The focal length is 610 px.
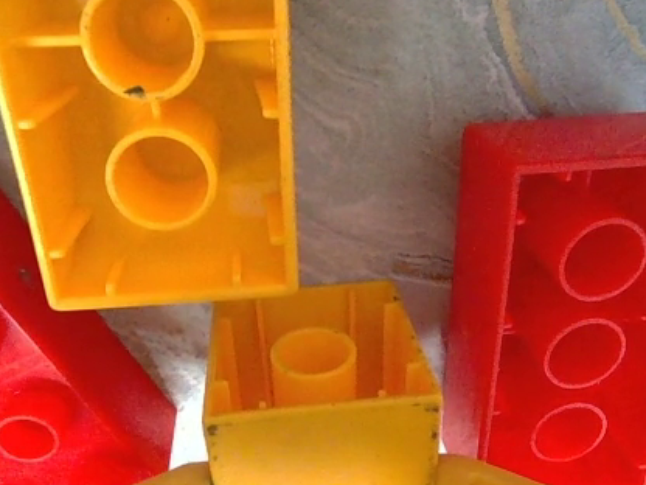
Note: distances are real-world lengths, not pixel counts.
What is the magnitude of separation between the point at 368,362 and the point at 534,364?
2.7 centimetres

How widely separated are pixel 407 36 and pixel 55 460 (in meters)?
0.083

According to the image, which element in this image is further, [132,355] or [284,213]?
[132,355]

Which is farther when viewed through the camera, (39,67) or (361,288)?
(361,288)

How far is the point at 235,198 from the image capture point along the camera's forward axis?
83 millimetres

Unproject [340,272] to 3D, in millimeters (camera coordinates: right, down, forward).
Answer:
(3, 5, 105)

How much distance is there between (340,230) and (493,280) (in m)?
0.027

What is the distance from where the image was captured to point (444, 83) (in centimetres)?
9.3

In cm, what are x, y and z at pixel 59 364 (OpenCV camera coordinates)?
(-3.8, 1.8, 8.6)

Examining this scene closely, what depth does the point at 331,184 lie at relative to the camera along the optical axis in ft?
0.321

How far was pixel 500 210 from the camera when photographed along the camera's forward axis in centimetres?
8.3

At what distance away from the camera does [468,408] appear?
4.08 inches

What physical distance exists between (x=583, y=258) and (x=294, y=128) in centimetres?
4.7

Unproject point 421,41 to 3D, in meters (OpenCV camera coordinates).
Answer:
(0.014, -0.029, 0.090)

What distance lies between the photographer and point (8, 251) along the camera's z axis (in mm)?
86

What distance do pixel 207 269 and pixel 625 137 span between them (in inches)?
2.39

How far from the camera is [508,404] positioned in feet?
0.335

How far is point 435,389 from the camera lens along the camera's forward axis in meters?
0.082

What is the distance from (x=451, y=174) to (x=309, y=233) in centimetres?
2.5

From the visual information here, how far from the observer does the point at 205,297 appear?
0.078 metres
